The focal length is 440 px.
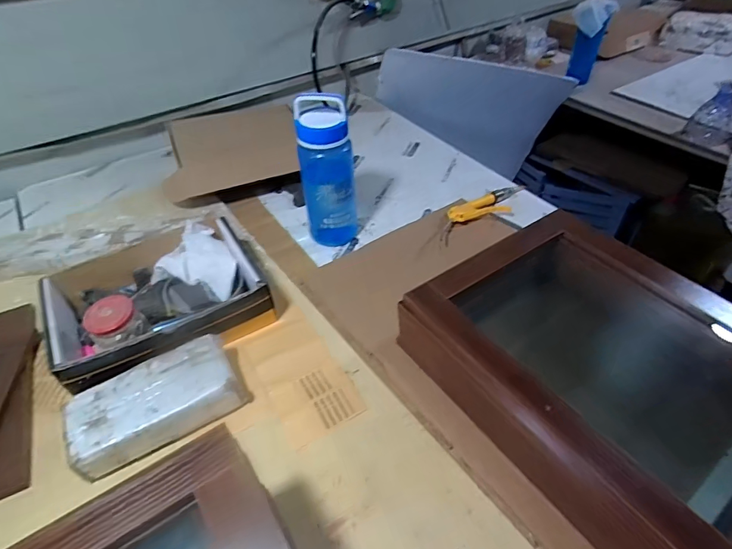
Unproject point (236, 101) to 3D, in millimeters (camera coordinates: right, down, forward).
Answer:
(-378, -507, 1296)

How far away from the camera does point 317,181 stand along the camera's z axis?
0.824 meters

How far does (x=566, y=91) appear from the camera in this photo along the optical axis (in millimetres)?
1440

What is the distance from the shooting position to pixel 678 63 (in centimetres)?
164.4

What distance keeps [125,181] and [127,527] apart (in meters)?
1.019

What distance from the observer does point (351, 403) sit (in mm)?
630

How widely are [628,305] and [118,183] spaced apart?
119.1 centimetres

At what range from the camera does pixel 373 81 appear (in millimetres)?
1502

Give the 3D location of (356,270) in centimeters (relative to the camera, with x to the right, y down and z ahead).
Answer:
(-1.9, -0.9, 88.3)

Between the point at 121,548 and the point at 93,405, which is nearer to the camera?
the point at 121,548

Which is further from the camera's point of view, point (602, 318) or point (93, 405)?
point (602, 318)

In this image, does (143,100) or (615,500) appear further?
(143,100)

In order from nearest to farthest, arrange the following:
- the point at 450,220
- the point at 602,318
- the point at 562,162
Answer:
the point at 602,318
the point at 450,220
the point at 562,162

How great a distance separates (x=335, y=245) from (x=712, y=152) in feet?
3.535

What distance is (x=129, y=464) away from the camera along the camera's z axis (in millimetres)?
579

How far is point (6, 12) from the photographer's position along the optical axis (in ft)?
3.075

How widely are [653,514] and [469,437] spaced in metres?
0.231

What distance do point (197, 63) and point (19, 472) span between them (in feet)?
3.460

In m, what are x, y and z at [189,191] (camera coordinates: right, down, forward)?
(-0.410, -0.193, 1.027)

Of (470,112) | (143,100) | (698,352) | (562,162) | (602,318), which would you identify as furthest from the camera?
(562,162)

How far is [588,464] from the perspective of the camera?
0.446 m

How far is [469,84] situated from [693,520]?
4.619 ft

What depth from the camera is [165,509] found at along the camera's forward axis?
0.364 meters
